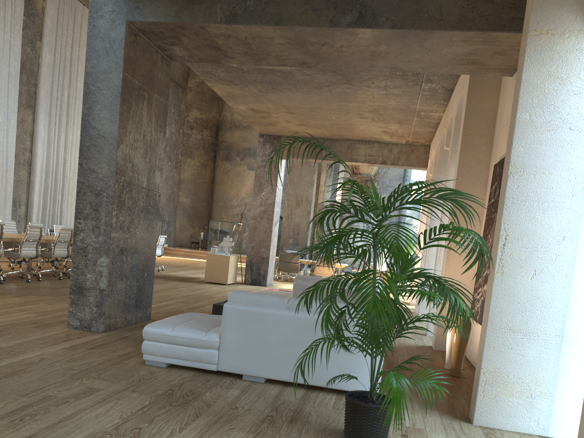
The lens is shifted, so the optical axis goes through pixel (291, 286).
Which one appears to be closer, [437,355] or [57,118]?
[437,355]

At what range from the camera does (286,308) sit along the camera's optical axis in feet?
13.8

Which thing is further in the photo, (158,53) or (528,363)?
(158,53)

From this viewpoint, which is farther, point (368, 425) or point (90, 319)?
point (90, 319)

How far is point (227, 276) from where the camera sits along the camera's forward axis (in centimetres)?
1219

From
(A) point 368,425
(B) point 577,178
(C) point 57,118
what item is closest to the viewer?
(A) point 368,425

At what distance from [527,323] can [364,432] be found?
4.85ft

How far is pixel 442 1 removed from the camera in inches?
181

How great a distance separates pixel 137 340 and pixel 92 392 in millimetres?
1782

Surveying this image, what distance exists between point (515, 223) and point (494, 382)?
1.14m

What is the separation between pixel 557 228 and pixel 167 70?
4.87 m

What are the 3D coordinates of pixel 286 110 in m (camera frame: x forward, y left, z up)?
(10.24, 0.12, 3.59)

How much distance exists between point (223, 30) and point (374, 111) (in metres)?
5.07

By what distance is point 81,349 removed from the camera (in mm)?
4628

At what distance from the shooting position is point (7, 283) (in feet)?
27.9

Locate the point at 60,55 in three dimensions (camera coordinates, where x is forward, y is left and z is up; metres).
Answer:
(16.63, 7.67, 7.67)

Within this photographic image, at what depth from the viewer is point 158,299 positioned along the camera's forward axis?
336 inches

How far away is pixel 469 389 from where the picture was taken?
467 centimetres

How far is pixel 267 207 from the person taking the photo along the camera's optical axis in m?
12.8

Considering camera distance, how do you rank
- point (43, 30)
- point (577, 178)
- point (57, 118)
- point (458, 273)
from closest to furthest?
point (577, 178), point (458, 273), point (43, 30), point (57, 118)

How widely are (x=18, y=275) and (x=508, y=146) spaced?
8.52 meters

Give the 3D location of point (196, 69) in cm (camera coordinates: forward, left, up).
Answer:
(827, 158, 358)

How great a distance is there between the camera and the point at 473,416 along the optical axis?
3.68 meters
